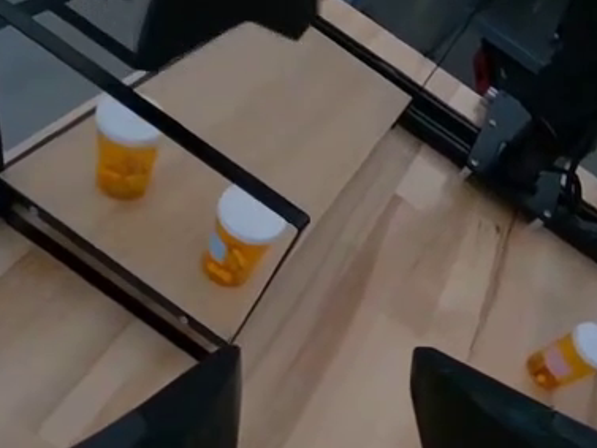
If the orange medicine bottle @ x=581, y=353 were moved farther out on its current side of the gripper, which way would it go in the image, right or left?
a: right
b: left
a
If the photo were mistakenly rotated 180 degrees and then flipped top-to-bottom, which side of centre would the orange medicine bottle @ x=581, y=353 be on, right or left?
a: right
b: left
b
